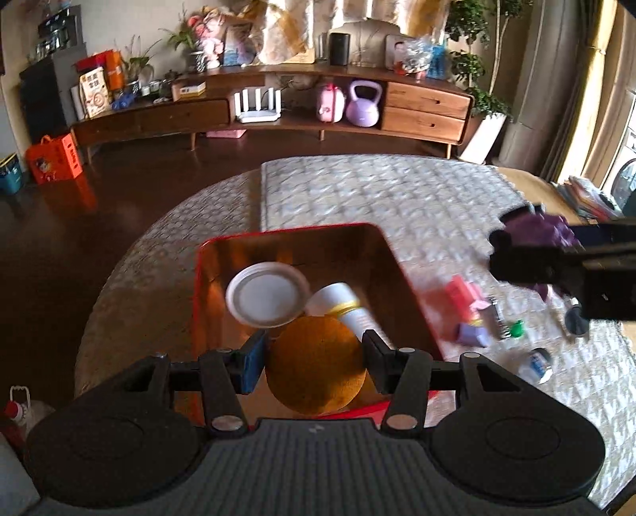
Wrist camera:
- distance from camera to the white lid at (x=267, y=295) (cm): 27.7
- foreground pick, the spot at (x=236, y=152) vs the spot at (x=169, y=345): spot at (x=169, y=345)
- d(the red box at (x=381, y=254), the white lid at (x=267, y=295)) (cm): 12.0
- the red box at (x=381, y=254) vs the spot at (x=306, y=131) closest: red box at (x=381, y=254)
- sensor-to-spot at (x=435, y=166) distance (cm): 55.1
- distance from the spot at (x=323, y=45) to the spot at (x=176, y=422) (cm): 188.1
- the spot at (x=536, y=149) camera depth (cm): 140.6
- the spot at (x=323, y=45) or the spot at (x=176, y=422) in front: spot at (x=176, y=422)
